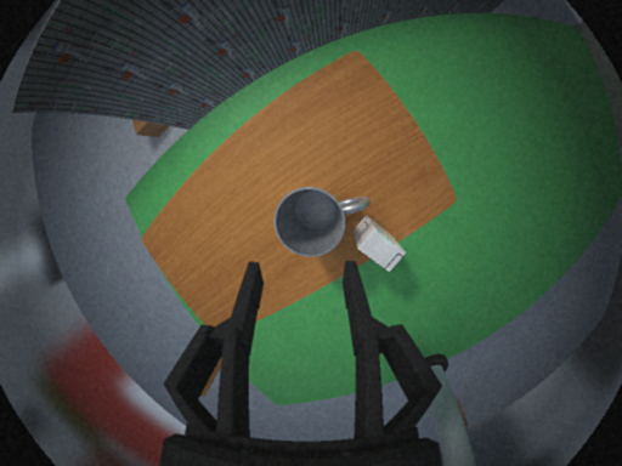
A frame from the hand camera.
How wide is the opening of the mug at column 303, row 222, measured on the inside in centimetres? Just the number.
7.5
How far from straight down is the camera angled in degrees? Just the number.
17
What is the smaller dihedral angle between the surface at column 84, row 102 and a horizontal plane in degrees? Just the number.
90
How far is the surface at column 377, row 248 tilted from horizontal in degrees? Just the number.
0
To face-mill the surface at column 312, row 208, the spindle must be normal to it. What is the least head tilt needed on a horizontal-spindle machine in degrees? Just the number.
90
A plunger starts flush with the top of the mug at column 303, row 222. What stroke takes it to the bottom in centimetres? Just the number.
8.7
